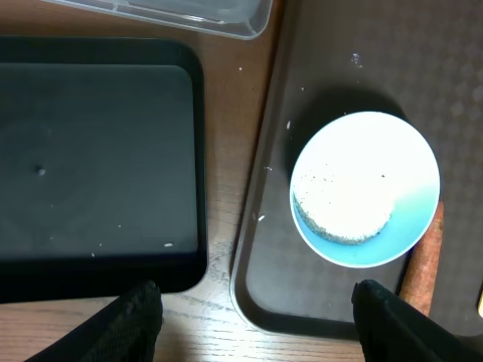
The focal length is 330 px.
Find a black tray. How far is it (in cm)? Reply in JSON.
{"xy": [78, 109], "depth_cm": 26.0}
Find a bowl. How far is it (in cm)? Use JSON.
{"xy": [367, 150], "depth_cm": 28.2}
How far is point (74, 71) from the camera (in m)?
0.26
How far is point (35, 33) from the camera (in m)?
0.25
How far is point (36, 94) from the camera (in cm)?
25.4
